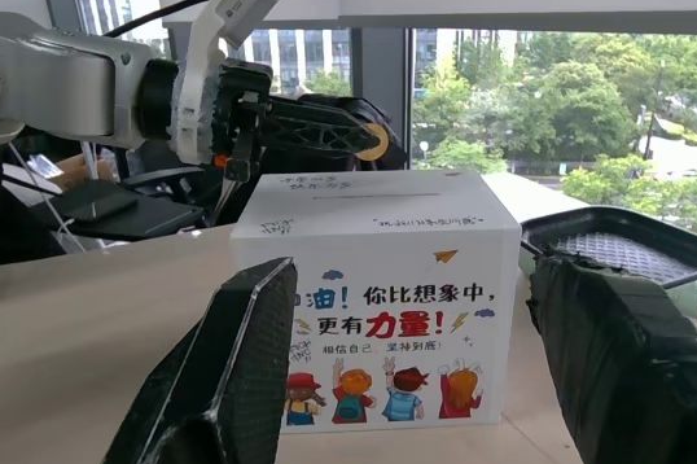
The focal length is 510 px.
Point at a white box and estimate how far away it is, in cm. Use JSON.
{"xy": [403, 253], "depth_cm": 27.3}
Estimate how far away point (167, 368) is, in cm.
6.7
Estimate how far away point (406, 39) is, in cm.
108.0
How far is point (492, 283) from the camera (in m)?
0.28
